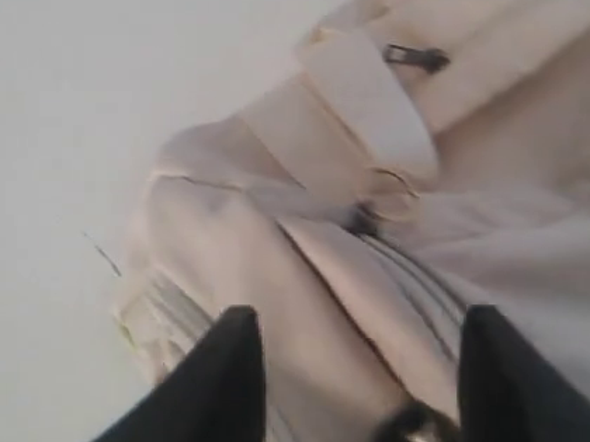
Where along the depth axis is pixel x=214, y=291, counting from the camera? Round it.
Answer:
approximately 23 centimeters
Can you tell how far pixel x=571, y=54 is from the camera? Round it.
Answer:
approximately 34 centimeters
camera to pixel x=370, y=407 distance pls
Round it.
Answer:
approximately 22 centimeters
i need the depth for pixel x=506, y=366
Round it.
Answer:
approximately 9 centimeters
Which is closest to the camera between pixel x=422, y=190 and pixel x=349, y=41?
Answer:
pixel x=422, y=190
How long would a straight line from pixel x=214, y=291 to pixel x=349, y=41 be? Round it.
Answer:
approximately 19 centimeters
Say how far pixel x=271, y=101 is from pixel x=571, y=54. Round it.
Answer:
approximately 16 centimeters
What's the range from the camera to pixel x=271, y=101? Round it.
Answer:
approximately 39 centimeters
